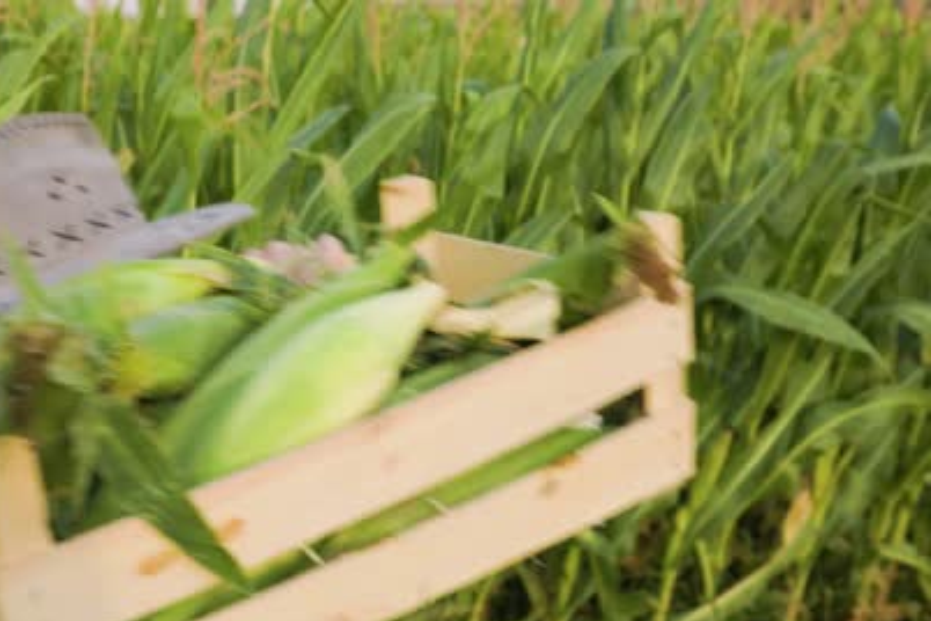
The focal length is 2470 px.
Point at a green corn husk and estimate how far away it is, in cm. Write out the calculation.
Pixel: (316, 381)
Endpoints: (186, 473), (443, 290)
Span in pixels = √((443 - 186)² + (473 - 290)²) = 315 px
Real span ≈ 20.1 cm
Distance from the camera = focal length × real span / span in pixels = 2470 × 20.1 / 315 = 157.6 cm
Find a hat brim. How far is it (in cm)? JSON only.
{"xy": [110, 251], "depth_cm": 178.9}
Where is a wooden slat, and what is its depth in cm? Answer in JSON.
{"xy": [341, 476], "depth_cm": 156.4}
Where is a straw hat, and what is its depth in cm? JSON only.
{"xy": [26, 212], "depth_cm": 183.9}
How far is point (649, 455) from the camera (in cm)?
175.1
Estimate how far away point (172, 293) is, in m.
1.658
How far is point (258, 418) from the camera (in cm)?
155.5
